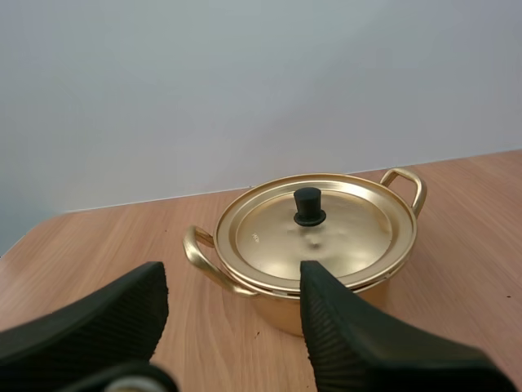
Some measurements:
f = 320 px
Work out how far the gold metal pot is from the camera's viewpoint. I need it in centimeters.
about 24.9 centimeters
